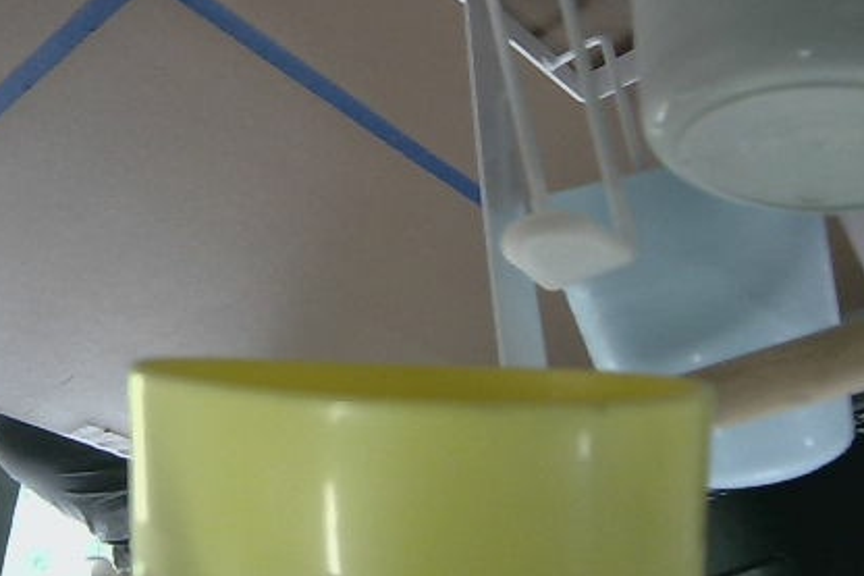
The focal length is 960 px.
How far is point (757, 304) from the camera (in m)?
0.240
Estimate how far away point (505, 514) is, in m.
0.106
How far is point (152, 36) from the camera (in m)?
0.367
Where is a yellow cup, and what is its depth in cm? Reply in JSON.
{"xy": [341, 520], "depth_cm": 10.6}
